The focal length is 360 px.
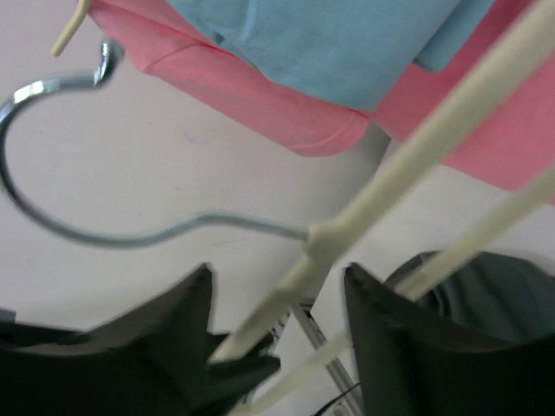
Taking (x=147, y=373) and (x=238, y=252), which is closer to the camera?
(x=147, y=373)

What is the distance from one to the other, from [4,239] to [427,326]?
739mm

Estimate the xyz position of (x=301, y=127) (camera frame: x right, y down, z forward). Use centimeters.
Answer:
(2.2, -7.4, 33.2)

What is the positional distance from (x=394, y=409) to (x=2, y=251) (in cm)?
74.9

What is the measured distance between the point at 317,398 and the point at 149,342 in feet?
1.872

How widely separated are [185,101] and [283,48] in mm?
392

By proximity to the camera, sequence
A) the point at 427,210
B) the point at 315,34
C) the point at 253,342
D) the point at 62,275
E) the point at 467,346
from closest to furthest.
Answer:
the point at 467,346 < the point at 253,342 < the point at 315,34 < the point at 427,210 < the point at 62,275

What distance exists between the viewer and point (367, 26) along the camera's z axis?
0.757 ft

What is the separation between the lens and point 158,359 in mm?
79

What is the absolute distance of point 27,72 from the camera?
19.51 inches

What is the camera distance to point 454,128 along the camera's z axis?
0.315 ft

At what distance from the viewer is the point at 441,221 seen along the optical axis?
1.446 ft

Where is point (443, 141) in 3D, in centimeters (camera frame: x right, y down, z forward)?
(4.6, -1.8, 9.8)

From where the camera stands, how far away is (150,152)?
61.2 cm

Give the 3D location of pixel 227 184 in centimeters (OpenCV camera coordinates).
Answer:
(-9.3, -4.5, 68.3)

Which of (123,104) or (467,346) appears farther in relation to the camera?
(123,104)

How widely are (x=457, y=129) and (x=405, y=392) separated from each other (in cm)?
6.7

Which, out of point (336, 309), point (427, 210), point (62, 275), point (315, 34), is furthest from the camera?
point (62, 275)

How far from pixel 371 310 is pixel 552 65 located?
1.305 ft

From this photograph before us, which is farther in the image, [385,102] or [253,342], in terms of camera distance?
[385,102]

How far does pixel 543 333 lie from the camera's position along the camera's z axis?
0.958 feet

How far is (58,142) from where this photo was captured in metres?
0.560

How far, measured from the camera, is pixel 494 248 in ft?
1.226
